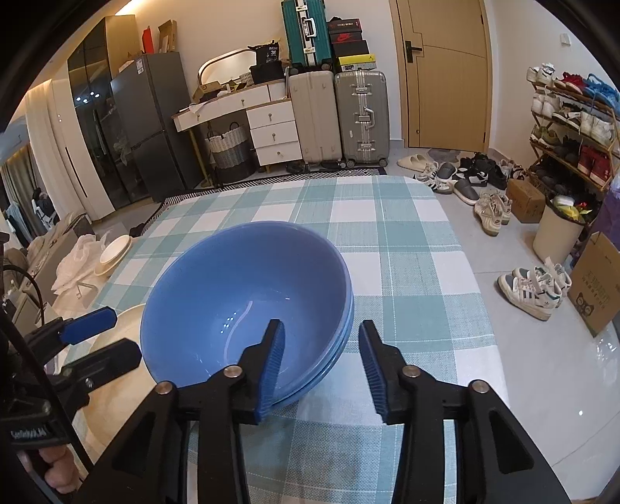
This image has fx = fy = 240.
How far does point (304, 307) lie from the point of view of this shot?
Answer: 23.3 cm.
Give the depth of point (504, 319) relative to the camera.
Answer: 73.7 cm.
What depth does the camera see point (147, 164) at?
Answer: 178.0 cm.
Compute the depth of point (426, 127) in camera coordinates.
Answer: 214.7 cm.
